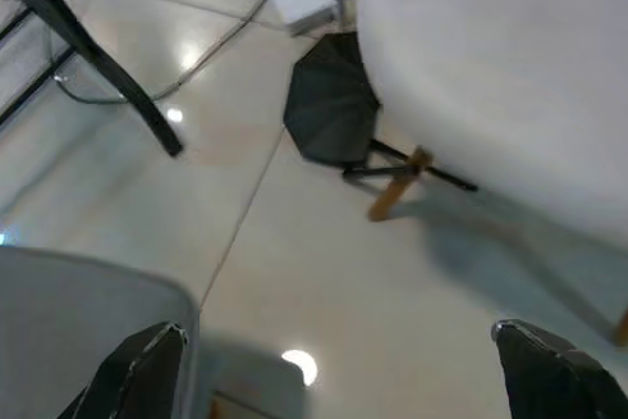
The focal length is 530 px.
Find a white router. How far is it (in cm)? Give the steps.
Pixel: (306, 5)
Edges: (275, 7), (340, 7)
Apparent span = 340 - 275 = 65 px
Real span ≈ 11.3 cm
Depth = focal length · real span / apparent span = 530 · 11.3 / 65 = 92.1 cm
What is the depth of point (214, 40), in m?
0.949
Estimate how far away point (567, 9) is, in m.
0.389
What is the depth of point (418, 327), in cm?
78.8
